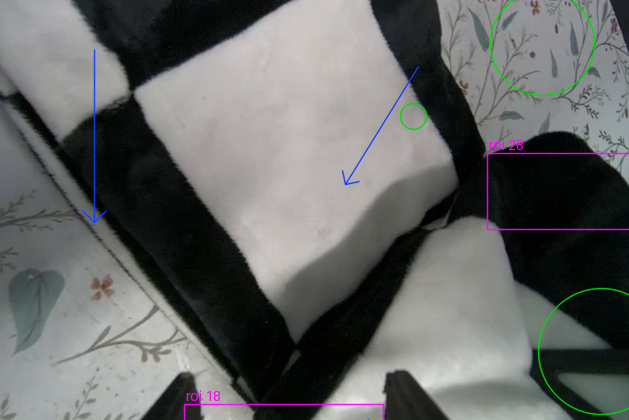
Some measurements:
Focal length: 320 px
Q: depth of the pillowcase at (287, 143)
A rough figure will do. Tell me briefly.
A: 7 inches or so.
